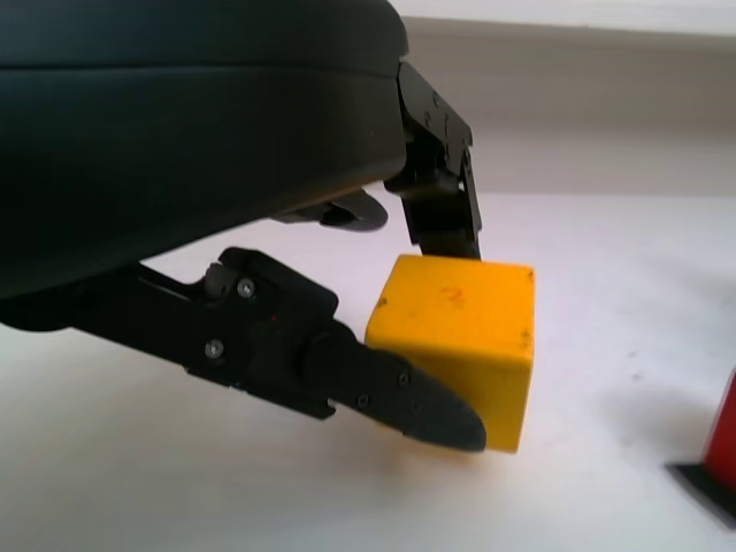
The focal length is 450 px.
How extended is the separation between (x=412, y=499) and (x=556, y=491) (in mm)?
57

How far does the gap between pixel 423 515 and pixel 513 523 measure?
0.107ft

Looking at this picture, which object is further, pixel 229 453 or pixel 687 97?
pixel 687 97

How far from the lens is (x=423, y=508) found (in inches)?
6.60

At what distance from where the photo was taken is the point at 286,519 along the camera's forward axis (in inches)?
6.31

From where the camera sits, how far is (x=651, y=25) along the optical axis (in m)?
0.441

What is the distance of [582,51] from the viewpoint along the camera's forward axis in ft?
1.531

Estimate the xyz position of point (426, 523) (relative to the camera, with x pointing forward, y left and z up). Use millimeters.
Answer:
(163, -21, -91)

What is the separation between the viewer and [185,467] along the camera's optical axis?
178mm

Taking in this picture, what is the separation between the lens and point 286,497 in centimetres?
16.8

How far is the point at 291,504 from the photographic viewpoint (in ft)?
0.544

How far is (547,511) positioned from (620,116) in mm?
481

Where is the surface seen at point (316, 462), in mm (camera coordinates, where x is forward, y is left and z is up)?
(183, 20, -77)

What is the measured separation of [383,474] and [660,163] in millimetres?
534

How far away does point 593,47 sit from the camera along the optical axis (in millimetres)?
464

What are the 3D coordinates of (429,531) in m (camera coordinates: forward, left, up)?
(0.160, -0.022, -0.093)

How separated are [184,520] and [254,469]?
3.0cm

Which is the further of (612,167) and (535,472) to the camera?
(612,167)

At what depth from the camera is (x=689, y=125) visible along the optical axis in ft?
1.664
